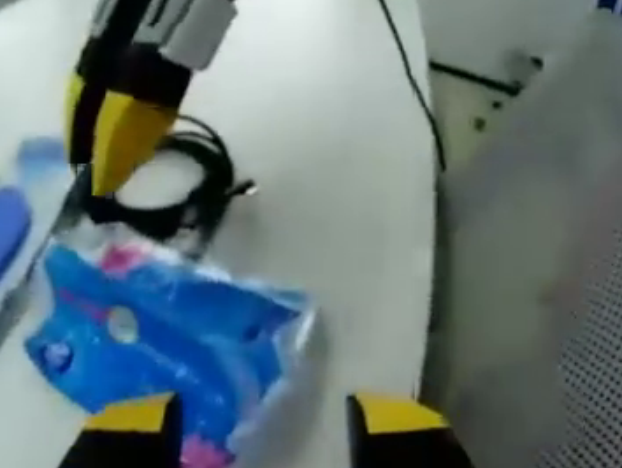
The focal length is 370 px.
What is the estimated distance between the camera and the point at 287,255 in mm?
219

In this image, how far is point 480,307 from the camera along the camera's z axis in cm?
18.9

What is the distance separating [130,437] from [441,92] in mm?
2140

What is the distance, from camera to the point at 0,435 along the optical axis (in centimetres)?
12.3

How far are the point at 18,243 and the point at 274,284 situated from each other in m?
0.172

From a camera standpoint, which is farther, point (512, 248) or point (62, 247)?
point (512, 248)

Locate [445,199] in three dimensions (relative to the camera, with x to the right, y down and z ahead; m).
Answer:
(0.103, -0.026, 0.272)

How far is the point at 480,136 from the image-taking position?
1.656m

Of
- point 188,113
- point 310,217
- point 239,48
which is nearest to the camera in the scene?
point 310,217

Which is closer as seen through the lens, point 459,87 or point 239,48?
point 239,48

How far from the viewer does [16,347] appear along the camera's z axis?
156 millimetres

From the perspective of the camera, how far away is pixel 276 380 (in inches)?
5.69

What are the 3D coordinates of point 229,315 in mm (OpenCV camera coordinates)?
(-37, 38, 167)

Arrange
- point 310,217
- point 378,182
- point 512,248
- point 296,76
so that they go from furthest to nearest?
point 296,76
point 378,182
point 310,217
point 512,248

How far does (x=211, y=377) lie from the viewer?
0.147 meters

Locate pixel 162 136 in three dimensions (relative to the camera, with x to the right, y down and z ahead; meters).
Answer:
(-0.061, -0.041, 0.144)

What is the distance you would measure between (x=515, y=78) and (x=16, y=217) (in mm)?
2335

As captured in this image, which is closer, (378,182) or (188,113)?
(378,182)

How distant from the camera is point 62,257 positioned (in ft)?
0.483

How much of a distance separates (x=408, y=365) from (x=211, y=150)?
7.65 inches

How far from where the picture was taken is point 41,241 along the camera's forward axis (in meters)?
0.190

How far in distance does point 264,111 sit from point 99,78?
0.186m

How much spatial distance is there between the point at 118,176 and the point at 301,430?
14.0 cm
